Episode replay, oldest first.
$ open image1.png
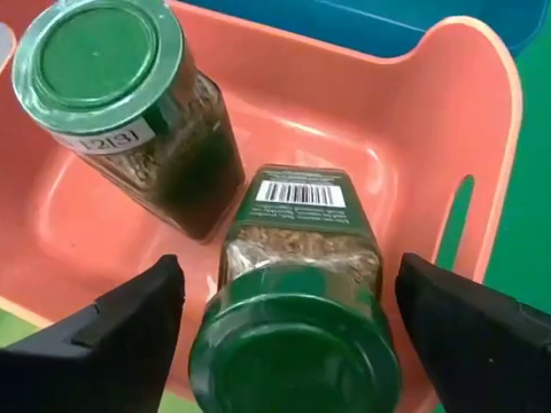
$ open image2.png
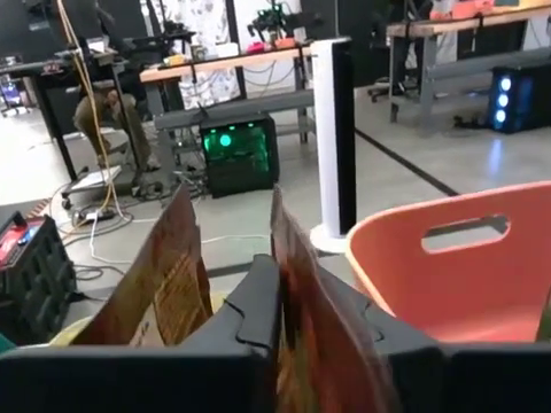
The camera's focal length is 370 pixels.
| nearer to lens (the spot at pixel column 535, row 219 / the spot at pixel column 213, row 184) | The spot at pixel column 535, row 219 |
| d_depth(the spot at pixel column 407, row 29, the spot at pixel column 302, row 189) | 69 cm |
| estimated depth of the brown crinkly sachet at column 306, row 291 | 8 cm |
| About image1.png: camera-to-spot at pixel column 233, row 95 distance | 20 cm |
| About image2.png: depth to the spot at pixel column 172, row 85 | 268 cm |
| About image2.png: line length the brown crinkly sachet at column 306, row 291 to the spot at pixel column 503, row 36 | 391 cm |
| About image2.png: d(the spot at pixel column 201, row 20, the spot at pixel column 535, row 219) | 411 cm |
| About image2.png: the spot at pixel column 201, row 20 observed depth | 373 cm |
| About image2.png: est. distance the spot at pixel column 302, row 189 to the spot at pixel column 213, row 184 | 61 cm |
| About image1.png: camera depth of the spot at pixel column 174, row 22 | 9 cm |
